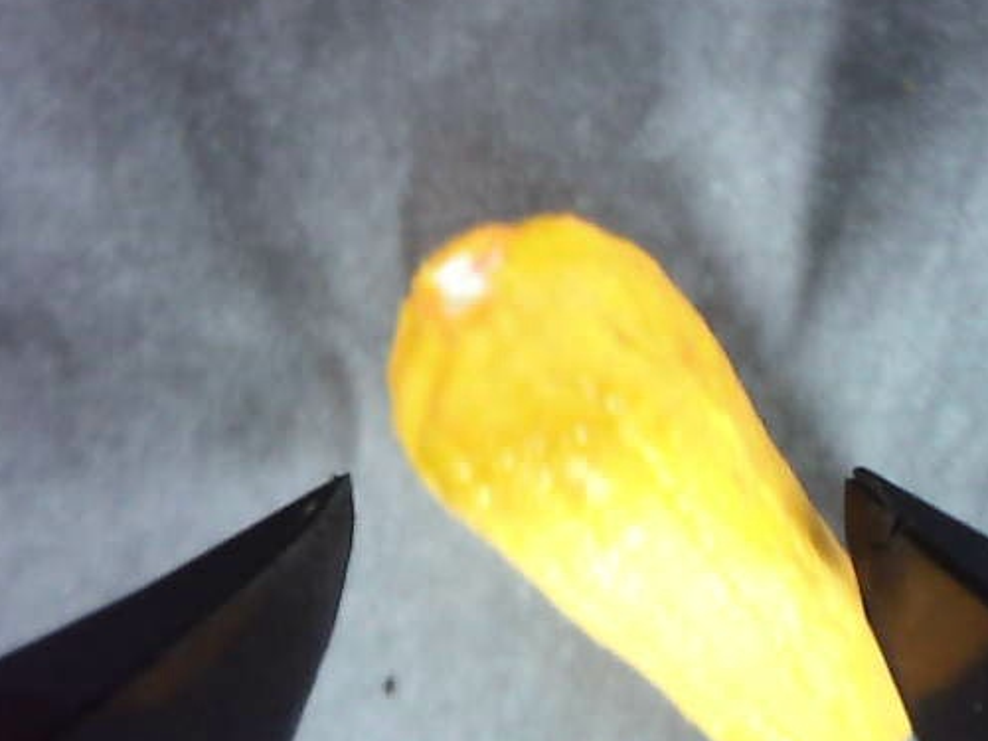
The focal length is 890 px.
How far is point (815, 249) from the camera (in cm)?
15.4
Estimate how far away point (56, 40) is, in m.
0.11
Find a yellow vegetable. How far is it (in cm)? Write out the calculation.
Location: (627, 579)
Edges: (554, 604), (761, 427)
Size in the image = √((761 − 554)² + (604 − 427)²) = 272 px
True size ≈ 3.8 cm
Depth = focal length × true size / size in the image = 890 × 3.8 / 272 = 12.4 cm
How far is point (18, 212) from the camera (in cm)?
11.6
